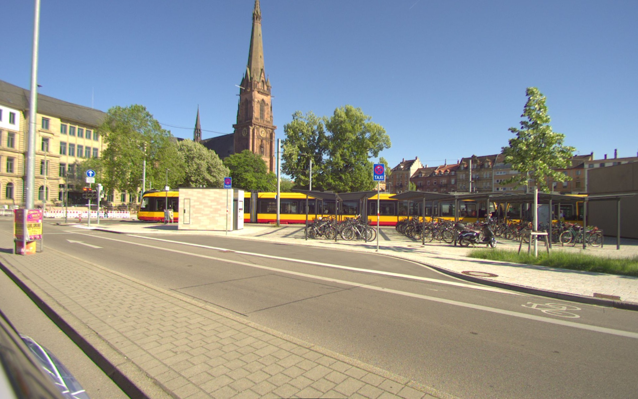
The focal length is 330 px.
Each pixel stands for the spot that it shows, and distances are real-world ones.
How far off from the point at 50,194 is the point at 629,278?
83.6m

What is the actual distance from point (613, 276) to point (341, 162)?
51784mm

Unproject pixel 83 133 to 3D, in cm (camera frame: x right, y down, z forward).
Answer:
(-5083, -1386, 7324)

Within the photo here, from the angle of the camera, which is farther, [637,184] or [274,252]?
[637,184]

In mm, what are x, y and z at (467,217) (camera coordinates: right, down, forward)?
(14576, 1751, 31420)

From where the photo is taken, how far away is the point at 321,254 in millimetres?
11469

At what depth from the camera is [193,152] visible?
238 ft

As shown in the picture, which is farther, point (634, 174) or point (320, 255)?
point (634, 174)

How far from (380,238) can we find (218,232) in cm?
1038

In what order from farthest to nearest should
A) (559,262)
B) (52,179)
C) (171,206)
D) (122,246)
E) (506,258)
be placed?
(52,179) > (171,206) > (122,246) > (506,258) > (559,262)

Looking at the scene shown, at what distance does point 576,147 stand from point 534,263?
3.80 meters

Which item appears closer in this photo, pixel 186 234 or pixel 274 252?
pixel 274 252

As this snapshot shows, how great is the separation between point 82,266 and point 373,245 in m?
11.6

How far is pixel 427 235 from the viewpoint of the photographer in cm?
1706

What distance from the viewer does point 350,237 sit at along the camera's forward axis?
17.3 metres

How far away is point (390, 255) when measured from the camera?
1119 cm

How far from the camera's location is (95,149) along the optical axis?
7615cm

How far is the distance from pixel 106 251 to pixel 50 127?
72.8 meters

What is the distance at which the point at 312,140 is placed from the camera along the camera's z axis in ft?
228

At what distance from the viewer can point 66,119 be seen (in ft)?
225

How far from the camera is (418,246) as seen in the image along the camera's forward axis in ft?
50.5

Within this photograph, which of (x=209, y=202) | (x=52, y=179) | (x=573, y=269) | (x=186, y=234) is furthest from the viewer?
(x=52, y=179)

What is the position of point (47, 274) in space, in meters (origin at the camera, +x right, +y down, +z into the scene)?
(-5.35, 1.48, 6.66)
